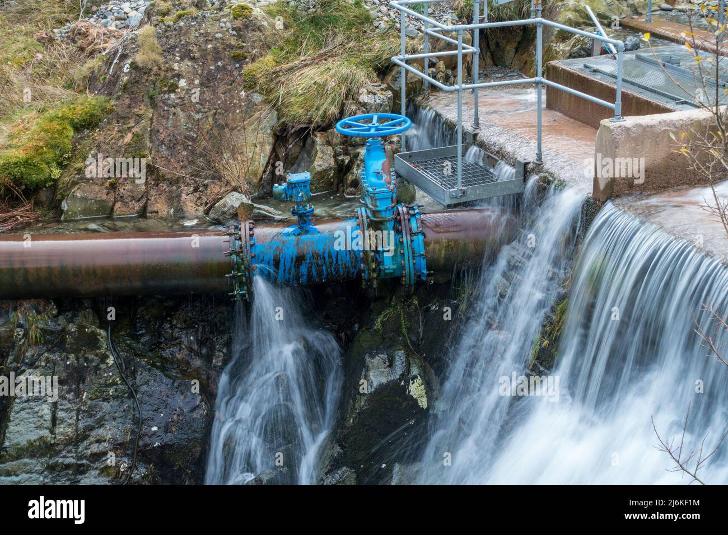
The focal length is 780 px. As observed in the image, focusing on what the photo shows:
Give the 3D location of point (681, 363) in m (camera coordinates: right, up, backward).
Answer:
(2.21, -0.67, -5.40)

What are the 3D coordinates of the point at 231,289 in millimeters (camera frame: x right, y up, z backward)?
(-1241, -206, -7250)

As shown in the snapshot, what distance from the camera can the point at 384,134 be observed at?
679 cm

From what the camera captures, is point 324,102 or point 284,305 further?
point 324,102

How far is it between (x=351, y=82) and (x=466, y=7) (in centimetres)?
264

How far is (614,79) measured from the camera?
8.30 meters

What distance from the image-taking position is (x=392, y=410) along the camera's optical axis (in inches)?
273

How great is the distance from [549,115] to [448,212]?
246cm

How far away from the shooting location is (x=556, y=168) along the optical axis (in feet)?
23.2

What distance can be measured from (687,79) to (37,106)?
7.77 meters

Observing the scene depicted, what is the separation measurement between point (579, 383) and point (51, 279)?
4.74 m

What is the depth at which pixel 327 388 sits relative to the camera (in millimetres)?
7492

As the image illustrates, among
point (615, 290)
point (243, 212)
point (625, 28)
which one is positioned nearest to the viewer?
point (615, 290)

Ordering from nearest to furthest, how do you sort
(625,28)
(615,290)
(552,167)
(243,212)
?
1. (615,290)
2. (552,167)
3. (243,212)
4. (625,28)

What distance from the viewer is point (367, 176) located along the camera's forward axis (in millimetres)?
6949

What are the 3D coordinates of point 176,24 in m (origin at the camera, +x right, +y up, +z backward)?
(-2.45, 3.16, -10.12)

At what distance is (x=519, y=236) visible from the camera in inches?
283

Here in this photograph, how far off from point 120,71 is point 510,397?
21.5 ft

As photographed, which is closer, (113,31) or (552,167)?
(552,167)

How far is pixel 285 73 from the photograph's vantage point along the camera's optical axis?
9.91m

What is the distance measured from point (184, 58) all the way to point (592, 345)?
6.48 metres

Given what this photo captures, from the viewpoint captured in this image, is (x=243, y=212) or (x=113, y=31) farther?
(x=113, y=31)

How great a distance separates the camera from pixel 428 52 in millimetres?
9258
